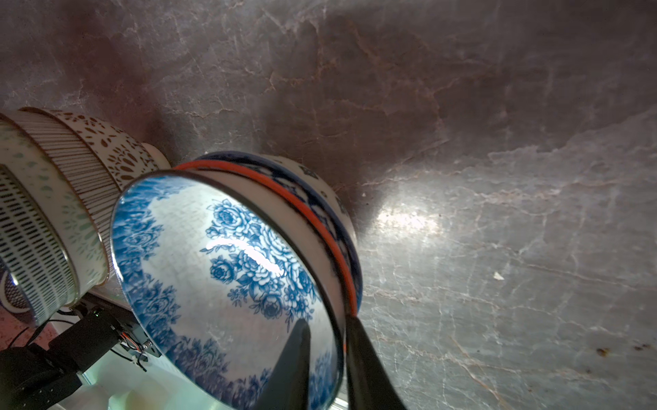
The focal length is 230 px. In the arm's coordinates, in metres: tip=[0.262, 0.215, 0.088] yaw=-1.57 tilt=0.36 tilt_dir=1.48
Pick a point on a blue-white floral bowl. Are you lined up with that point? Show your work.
Blue-white floral bowl: at (220, 286)
Where the gripper would land: (365, 232)
Error right in the picture ≈ -0.078 m
Error up in the picture ≈ -0.022 m
Picture right, in the arm's axes = (cos(yaw), sin(yaw)) = (cos(-1.57), sin(-1.57)) = (0.001, -1.000)
Picture up, in the arm's axes = (-sin(yaw), cos(yaw)) = (1.000, 0.001)
Move = error right × picture right + error up × picture up = -0.078 × (0.001, -1.000) + (-0.022) × (1.000, 0.001) = (-0.022, 0.078) m
New position = tip + move = (0.262, 0.215) + (-0.022, 0.078) = (0.240, 0.293) m
Distance to move = √((-0.022)² + 0.078²) = 0.081 m
Lined up (within 0.02 m)? 0.081 ≥ 0.02, so no
